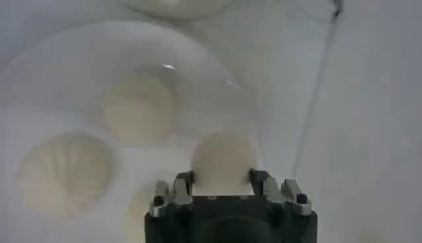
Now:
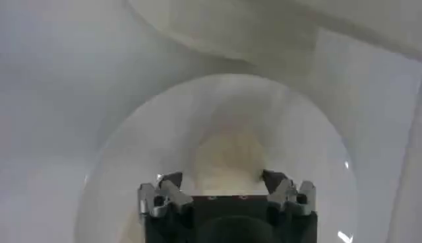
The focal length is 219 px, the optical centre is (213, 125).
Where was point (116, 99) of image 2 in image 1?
[25, 28]
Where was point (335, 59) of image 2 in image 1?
[245, 30]
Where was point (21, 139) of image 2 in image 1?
out of view
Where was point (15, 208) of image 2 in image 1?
out of view
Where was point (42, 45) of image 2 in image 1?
out of view
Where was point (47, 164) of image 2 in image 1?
out of view
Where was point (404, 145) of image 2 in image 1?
[301, 113]
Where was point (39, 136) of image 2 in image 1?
out of view
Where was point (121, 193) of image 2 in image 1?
[25, 118]
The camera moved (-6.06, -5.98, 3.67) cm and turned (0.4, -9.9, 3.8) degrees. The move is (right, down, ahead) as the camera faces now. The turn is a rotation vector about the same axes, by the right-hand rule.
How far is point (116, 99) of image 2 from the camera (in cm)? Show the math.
In image 1: (25, 28)
Lens distortion: small
With the camera's turn undone = (25, 28) rotated by (-0.4, 9.9, -3.8) degrees = (78, 51)
Parallax in y = 51 - 99 = -48 px
Pixels from centre = 51 - 125 = -74 px
Depth = (focal length * move down - pixels from centre * move ahead) / parallax = (219 * (-5.98) - (-74) * 3.67) / (-48) = (-1309.62 - (-271.58)) / (-48) = -1038.04 / (-48) = 21.6 cm
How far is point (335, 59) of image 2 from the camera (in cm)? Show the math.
In image 1: (245, 30)
Lens distortion: small
With the camera's turn undone = (245, 30) rotated by (-0.4, 9.9, -3.8) degrees = (278, 25)
Parallax in x = 278 - 335 = -57 px
Pixels from centre = 278 - 213 = 65 px
Depth = (focal length * move right - pixels from centre * move ahead) / parallax = (219 * (-6.06) - 65 * 3.67) / (-57) = (-1327.14 - 238.55) / (-57) = -1565.69 / (-57) = 27.5 cm
